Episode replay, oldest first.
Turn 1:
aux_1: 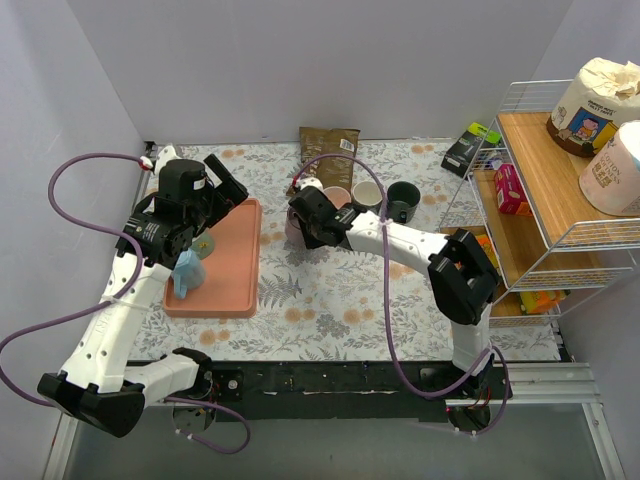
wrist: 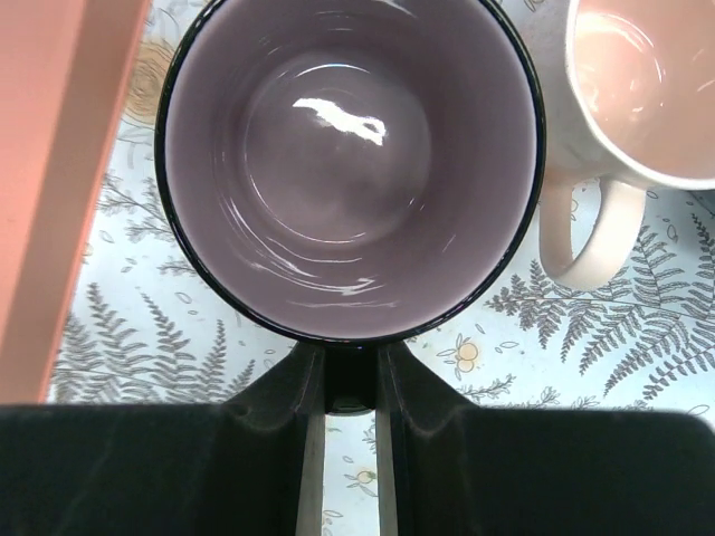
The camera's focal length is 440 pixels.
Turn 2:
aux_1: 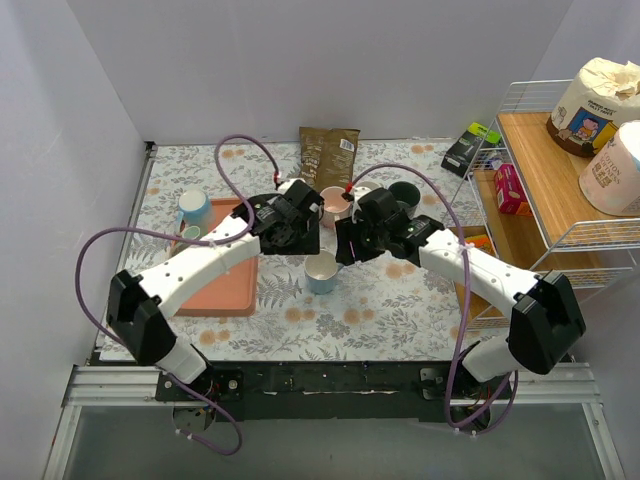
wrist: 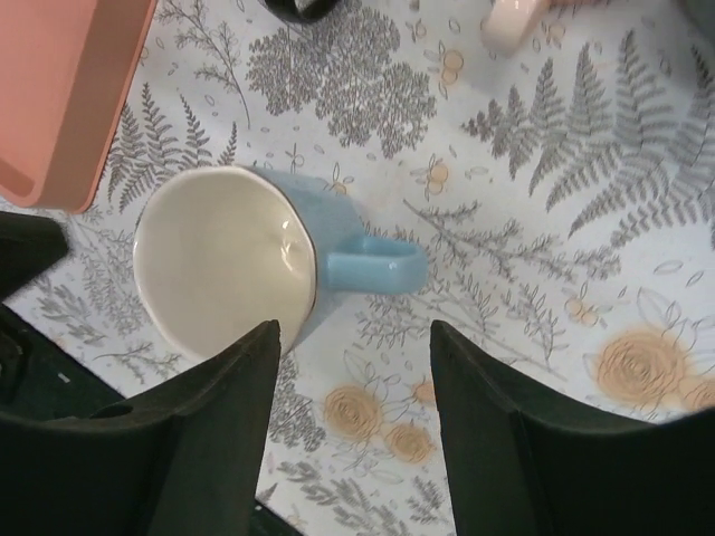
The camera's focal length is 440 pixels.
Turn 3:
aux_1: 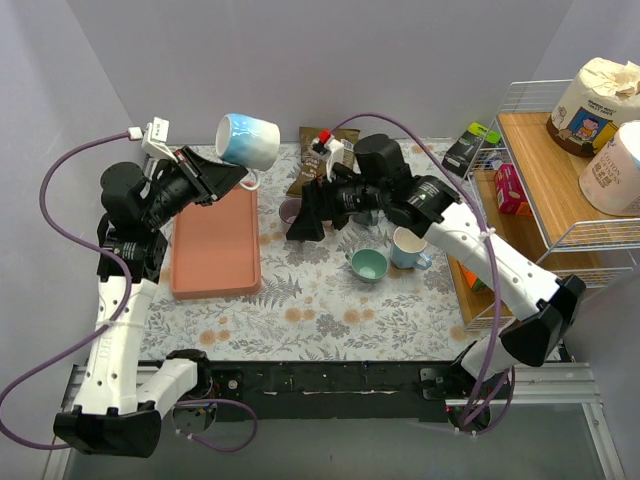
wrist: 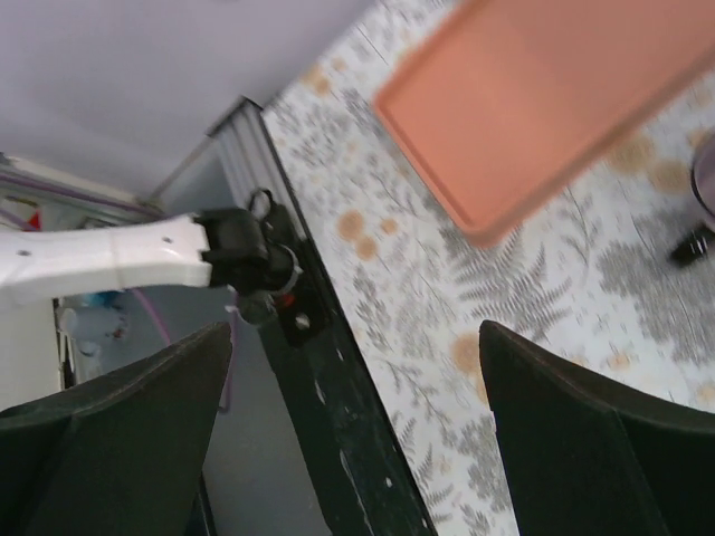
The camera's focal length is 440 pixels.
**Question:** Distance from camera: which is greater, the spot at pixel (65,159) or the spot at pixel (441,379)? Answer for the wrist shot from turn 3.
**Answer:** The spot at pixel (65,159)

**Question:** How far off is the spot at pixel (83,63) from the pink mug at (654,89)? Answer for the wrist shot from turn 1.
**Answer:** 25.6 cm

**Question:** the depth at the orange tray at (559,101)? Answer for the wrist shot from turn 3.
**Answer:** 42.6 cm

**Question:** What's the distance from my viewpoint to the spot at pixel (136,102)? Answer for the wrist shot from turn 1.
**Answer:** 21.8 cm

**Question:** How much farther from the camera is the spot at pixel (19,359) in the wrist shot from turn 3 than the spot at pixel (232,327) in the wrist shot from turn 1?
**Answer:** 177.3 cm

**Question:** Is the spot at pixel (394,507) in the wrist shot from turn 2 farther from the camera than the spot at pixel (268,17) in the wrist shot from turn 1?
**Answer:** Yes

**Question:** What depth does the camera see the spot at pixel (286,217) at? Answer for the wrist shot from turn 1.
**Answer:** 14.9 cm

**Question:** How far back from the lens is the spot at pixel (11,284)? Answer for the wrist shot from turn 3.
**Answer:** 37.6 cm

